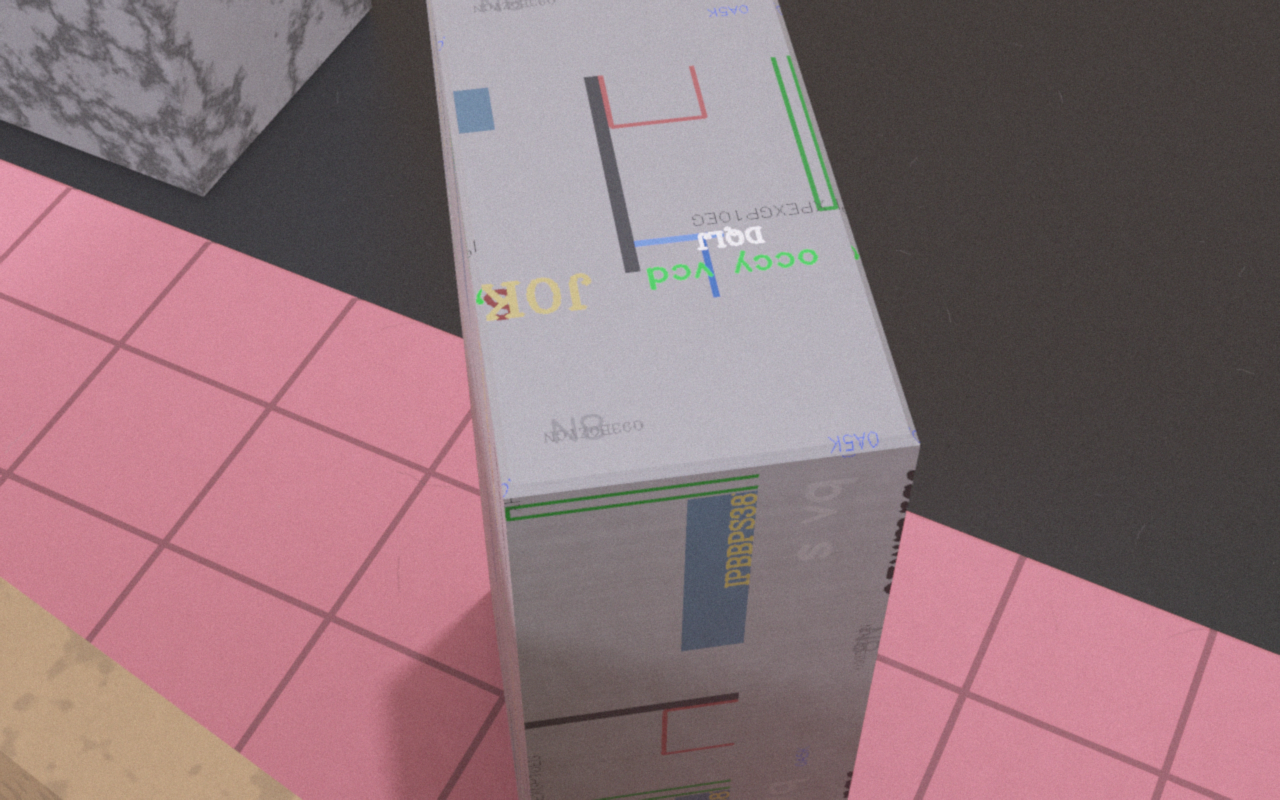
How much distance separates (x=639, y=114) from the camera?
0.193 m

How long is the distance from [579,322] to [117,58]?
1.355 m

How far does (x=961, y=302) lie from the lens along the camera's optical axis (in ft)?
4.816

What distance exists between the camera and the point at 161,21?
1.389m

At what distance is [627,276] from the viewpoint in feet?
0.587

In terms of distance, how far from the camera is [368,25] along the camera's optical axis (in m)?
1.670

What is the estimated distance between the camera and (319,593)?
0.351m

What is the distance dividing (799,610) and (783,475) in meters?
0.024

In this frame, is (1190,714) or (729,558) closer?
(729,558)

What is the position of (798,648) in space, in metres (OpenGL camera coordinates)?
(0.016, -0.026, -0.193)

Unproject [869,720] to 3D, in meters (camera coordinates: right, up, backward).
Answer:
(0.041, -0.058, -0.334)

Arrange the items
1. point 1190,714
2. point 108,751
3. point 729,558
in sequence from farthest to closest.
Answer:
point 1190,714
point 729,558
point 108,751

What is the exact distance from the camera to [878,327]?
0.576 ft

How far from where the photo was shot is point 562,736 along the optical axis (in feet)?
0.654

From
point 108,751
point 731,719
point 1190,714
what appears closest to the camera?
point 108,751

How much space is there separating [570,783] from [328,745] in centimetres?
13.3

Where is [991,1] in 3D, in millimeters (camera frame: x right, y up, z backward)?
(320, 363, -1695)

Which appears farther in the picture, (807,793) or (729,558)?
(807,793)

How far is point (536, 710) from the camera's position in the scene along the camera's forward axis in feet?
0.636

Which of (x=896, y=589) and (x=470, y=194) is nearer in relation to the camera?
(x=470, y=194)

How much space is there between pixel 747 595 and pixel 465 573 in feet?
0.580

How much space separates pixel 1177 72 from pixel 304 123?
763 mm

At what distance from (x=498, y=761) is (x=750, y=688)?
14.0 centimetres
